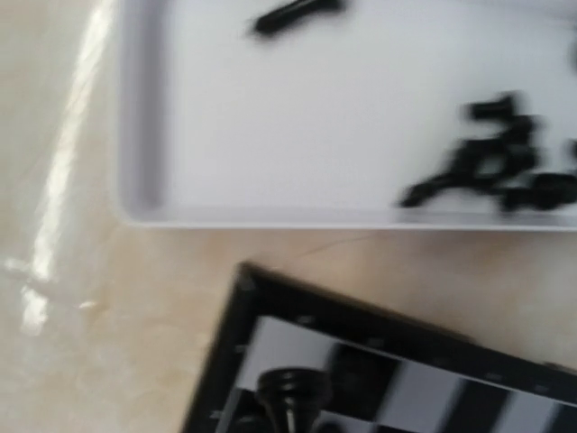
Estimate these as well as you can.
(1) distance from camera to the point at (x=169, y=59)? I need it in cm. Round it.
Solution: 18 cm.
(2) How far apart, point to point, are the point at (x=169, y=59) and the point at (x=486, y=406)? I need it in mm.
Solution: 210 mm.
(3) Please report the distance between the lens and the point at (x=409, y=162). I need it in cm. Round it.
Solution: 19 cm.
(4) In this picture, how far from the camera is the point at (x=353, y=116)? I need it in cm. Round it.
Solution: 19 cm.
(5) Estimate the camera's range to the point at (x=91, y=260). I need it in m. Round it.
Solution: 0.18 m.
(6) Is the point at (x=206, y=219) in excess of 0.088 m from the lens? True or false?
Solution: True.
